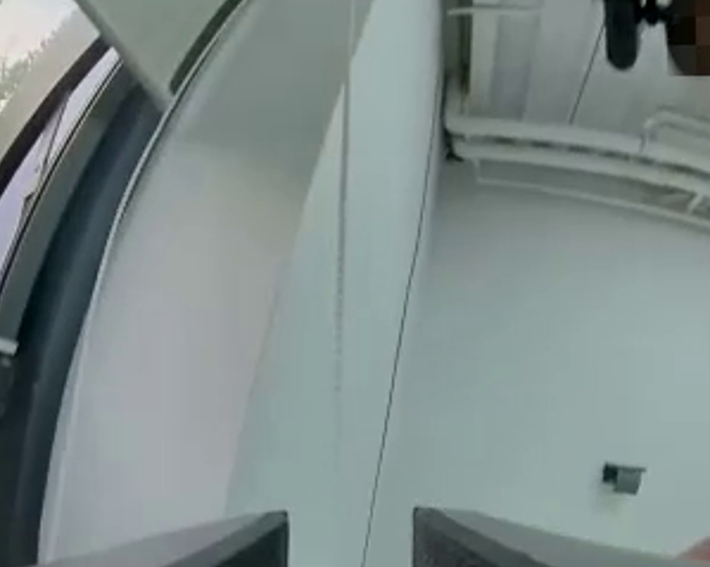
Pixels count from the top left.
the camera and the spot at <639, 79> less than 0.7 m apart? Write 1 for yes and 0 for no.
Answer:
0
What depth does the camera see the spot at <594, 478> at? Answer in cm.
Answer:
138.9 cm
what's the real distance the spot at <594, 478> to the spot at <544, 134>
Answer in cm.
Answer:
171.7 cm
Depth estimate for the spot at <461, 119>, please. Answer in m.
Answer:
1.709 m
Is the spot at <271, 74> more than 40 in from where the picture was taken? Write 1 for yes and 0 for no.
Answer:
0
